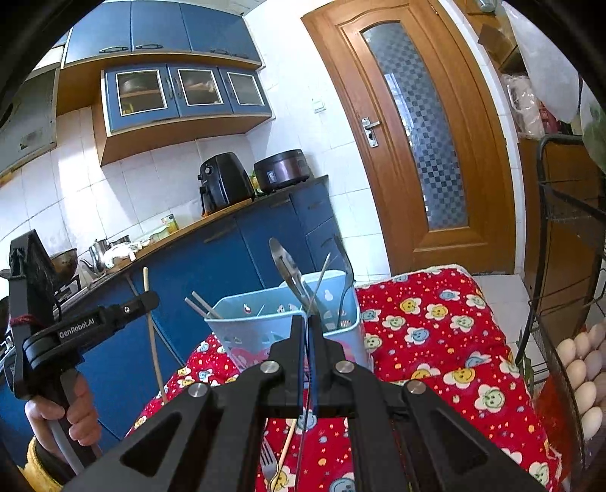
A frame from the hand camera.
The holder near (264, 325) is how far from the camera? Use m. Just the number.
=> 0.244
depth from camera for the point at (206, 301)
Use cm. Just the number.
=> 74.8
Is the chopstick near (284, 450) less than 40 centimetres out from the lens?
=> Yes
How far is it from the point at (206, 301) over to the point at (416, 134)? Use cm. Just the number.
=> 127.8
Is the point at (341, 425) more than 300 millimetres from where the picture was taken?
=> No
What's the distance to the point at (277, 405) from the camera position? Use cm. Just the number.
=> 6.4
